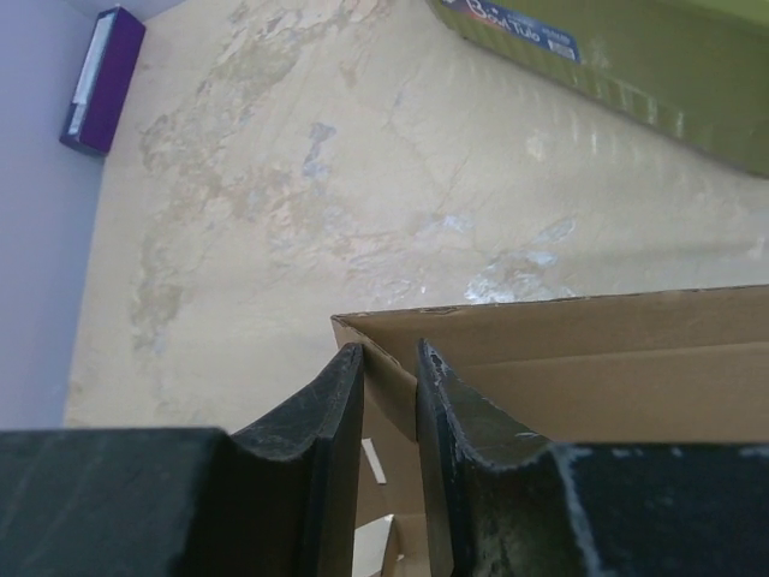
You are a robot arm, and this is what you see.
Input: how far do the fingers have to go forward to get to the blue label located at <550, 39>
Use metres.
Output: approximately 0.208 meters
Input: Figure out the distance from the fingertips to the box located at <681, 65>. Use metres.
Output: approximately 0.193 meters
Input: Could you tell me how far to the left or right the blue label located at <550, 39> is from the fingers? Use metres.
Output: 0.093 meters to the right
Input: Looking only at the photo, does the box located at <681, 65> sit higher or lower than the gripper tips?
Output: higher
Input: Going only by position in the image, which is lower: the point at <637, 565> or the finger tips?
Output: the point at <637, 565>
